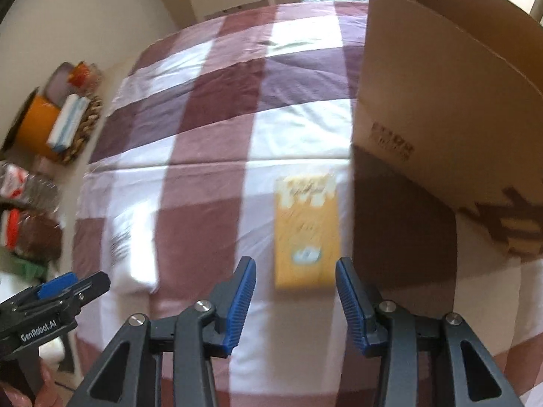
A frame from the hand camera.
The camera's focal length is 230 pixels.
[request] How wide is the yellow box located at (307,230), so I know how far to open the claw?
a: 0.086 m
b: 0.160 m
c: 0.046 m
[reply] c
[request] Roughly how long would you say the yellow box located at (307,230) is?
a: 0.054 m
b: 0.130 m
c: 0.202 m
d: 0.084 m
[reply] d
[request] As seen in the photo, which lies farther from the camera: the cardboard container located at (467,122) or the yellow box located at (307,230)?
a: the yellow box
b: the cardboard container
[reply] a
